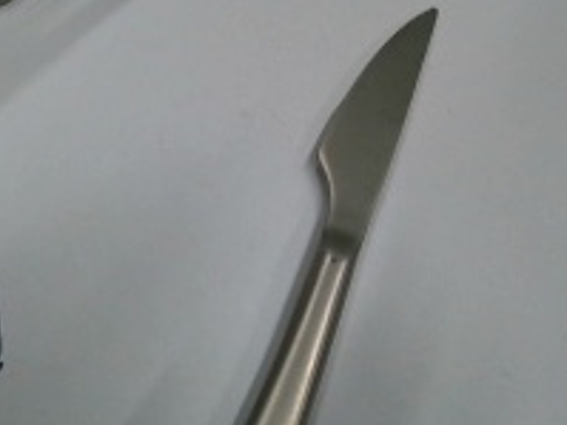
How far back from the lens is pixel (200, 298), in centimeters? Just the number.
15.3
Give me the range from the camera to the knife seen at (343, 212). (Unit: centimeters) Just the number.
17.2
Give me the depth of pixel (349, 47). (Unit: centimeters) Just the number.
22.1
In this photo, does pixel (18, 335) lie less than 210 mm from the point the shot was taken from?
yep
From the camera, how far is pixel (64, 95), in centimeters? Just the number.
18.4
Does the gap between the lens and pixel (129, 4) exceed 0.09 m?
yep
